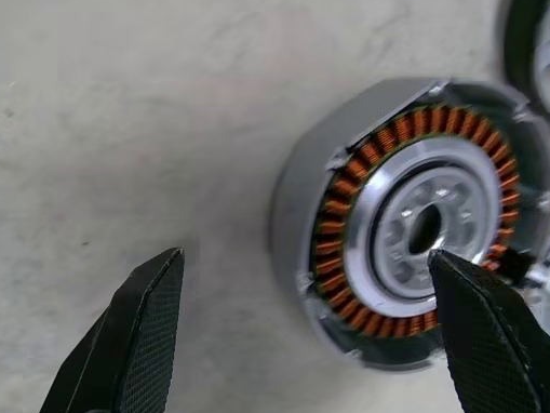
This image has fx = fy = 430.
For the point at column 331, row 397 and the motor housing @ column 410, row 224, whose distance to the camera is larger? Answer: The point at column 331, row 397.
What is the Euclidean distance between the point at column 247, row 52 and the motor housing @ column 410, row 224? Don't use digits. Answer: Six centimetres.
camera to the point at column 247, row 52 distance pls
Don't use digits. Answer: Eleven centimetres.
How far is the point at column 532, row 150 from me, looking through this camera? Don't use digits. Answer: Thirteen centimetres.
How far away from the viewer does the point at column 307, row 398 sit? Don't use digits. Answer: Fourteen centimetres.
